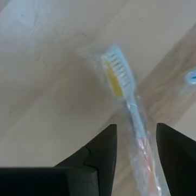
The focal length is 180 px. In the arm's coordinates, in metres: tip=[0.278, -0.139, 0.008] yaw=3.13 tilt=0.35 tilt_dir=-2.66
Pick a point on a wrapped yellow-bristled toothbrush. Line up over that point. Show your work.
Wrapped yellow-bristled toothbrush: at (121, 87)
Going straight down, the gripper lands at: (127, 120)
Offset right in the picture ≈ -0.007 m
Offset up in the picture ≈ 0.025 m
Picture right, in the arm's axes = (cos(yaw), sin(yaw)) = (cos(3.13), sin(3.13)) = (-1.000, 0.012)
Picture up, in the arm's axes = (-sin(yaw), cos(yaw)) = (-0.012, -1.000)
Move = offset right * picture right + offset up * picture up = -0.007 * (-1.000, 0.012) + 0.025 * (-0.012, -1.000) = (0.007, -0.025) m
Target = tip + move = (0.278, -0.139) + (0.007, -0.025) = (0.285, -0.164) m
Length of the move = sqrt(0.007^2 + (-0.025)^2) = 0.026 m
Lined up already (within 0.02 m)? 0.026 >= 0.02, so no
